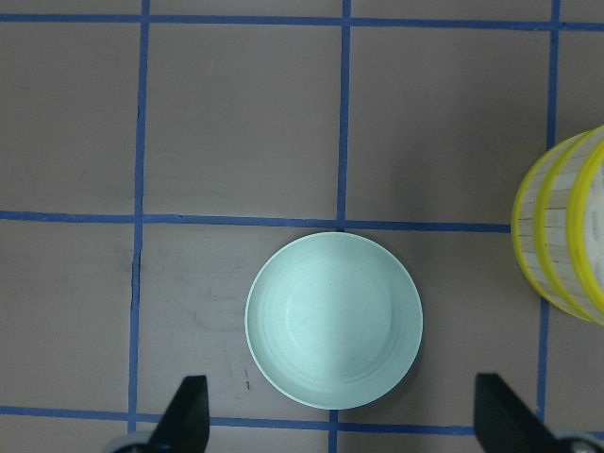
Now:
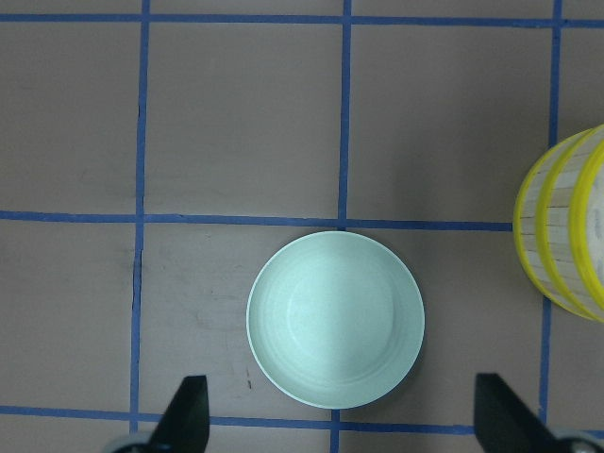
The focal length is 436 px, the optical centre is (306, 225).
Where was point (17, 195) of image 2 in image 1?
[16, 195]
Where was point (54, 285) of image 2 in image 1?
[52, 285]
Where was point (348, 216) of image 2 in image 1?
[347, 217]
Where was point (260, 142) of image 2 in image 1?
[260, 143]
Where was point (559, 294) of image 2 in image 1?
[556, 296]
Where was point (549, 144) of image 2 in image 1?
[547, 146]
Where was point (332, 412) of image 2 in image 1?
[331, 413]
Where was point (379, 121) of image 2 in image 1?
[378, 122]
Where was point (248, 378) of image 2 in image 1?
[247, 379]
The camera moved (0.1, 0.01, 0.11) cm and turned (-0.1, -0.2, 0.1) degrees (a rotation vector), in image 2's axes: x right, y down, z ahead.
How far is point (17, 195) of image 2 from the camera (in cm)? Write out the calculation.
Match in image 1: (16, 195)
Lens distortion: small
With the camera's turn undone = (16, 195) rotated by (0.1, 0.2, -0.1) degrees = (18, 195)
Disparity in x = 18 - 17 = 1 px, too small to triangulate
Estimated depth ~ 53.2 cm
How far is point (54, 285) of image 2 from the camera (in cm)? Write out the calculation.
Match in image 1: (52, 285)
Lens distortion: small
With the camera's turn undone = (52, 285) rotated by (0.1, 0.2, -0.1) degrees = (54, 285)
Disparity in x = 54 - 54 = 0 px, too small to triangulate
Estimated depth ~ 53.0 cm
